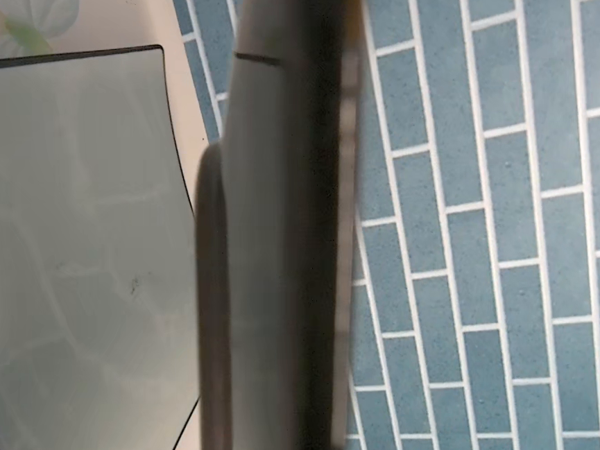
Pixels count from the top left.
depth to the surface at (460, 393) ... 547 mm
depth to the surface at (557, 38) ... 429 mm
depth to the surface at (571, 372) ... 520 mm
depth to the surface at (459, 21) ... 434 mm
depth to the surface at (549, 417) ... 539 mm
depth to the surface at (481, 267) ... 501 mm
